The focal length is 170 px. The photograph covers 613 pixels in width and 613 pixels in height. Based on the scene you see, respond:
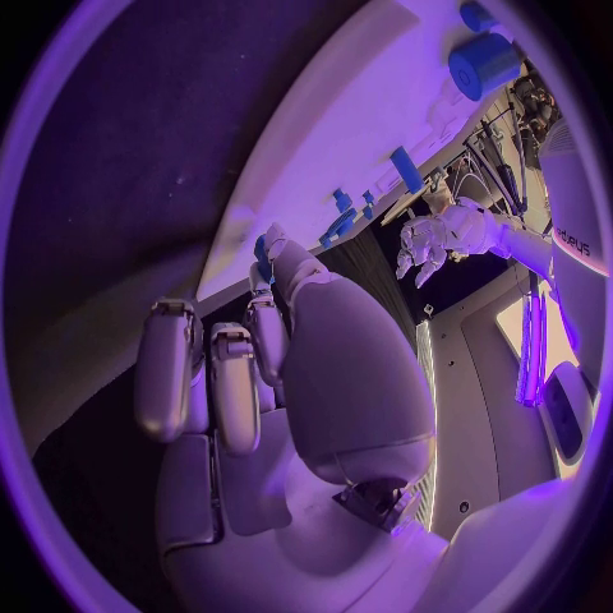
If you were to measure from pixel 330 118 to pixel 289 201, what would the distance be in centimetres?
5.8

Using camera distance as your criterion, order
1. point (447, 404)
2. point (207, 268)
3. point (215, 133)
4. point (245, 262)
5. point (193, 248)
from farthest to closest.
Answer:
point (447, 404), point (245, 262), point (207, 268), point (193, 248), point (215, 133)

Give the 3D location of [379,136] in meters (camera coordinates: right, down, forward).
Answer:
(0.051, -0.089, 0.084)

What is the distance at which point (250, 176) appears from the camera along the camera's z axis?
0.075 metres

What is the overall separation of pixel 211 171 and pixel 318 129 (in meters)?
0.050

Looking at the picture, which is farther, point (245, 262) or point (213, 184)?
point (245, 262)

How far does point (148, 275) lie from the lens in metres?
0.082

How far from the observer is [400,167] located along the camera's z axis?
121 millimetres

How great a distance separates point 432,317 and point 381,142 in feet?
11.830

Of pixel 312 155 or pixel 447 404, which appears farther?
pixel 447 404

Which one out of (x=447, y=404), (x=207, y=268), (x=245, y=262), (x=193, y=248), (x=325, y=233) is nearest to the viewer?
(x=193, y=248)

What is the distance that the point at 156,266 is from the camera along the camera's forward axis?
0.083 metres

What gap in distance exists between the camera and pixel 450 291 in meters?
2.454

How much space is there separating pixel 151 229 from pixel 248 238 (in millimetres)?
79

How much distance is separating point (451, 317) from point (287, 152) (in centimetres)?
335.5

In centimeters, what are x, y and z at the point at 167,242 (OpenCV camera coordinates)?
(-7.5, -2.9, 7.7)

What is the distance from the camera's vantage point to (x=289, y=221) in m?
0.145

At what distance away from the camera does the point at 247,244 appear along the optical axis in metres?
0.144

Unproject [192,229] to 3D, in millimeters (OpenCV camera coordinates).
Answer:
(-64, -36, 85)

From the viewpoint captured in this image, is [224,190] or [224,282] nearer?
[224,190]

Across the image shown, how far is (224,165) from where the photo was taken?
0.216 ft

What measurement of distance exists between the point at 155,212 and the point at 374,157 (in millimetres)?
151

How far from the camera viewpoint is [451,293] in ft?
8.031
